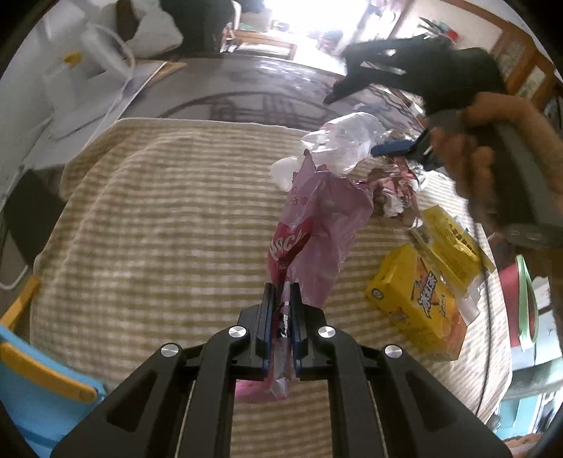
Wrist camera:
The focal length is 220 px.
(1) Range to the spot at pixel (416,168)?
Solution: About 23.8 cm
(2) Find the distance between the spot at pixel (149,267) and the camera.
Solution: About 14.5 cm
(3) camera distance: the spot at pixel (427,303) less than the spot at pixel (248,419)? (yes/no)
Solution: No
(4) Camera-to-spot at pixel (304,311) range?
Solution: About 9.2 cm
